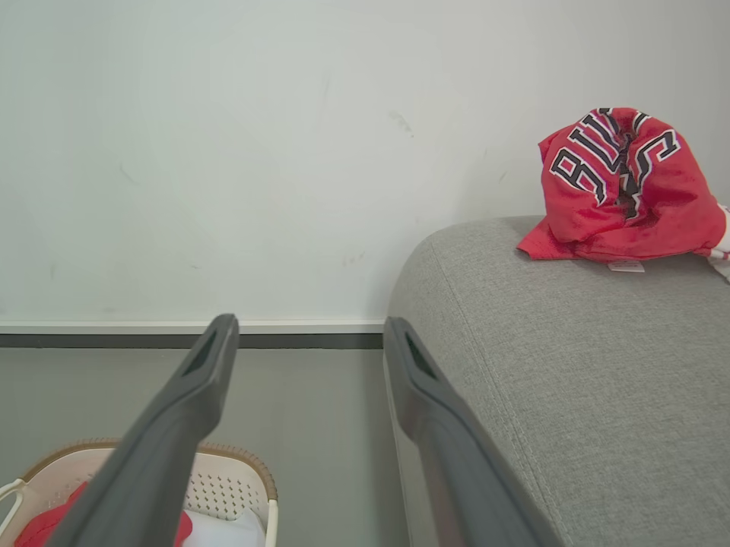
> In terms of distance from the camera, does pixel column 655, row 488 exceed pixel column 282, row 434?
No
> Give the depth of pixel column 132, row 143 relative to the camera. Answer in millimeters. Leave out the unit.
532
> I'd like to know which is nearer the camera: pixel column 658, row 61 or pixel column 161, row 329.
pixel column 658, row 61
